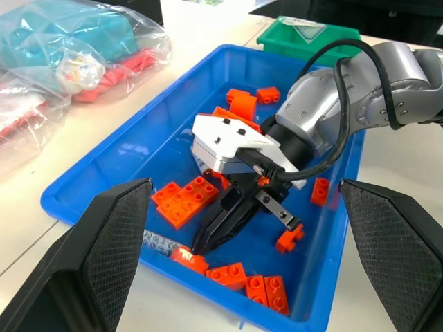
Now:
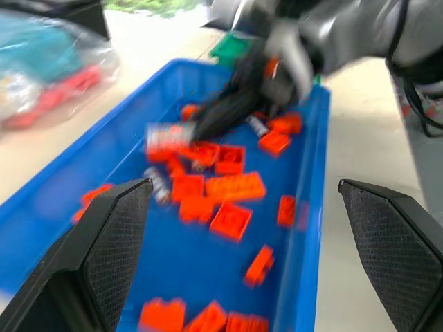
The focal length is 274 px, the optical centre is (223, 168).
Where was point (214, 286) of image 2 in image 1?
[247, 250]
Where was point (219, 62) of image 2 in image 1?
[264, 49]
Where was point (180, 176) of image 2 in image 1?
hidden
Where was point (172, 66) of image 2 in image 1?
[220, 51]
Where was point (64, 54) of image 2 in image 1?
[124, 38]
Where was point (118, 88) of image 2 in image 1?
[171, 70]
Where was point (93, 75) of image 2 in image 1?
[148, 58]
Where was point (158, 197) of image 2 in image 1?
[203, 169]
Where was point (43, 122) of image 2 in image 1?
[105, 99]
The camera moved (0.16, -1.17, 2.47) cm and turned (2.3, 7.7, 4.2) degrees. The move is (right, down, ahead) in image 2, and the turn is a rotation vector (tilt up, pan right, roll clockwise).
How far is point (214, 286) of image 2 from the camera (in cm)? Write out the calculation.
Same point in image 1: (247, 250)
Lens distortion: small
Corrected for the turn = (247, 250) rotated by (-2.3, -7.7, -4.2) degrees = (217, 261)
Parallax in y = 261 − 286 = -25 px
Pixels from centre = 261 − 168 = 93 px
Depth = (focal length × move down − pixels from centre × move ahead) ÷ parallax = (274 × (-1.17) − 93 × 2.47) ÷ (-25) = (-320.58 − 229.71) ÷ (-25) = -550.29 ÷ (-25) = 22.0 cm
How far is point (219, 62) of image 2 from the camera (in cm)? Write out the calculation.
Same point in image 1: (264, 49)
Lens distortion: small
Corrected for the turn = (264, 49) rotated by (-2.3, -7.7, -4.2) degrees = (218, 62)
Parallax in x = 218 − 219 = -1 px, too small to triangulate
Depth by eye ≈ 38.9 cm
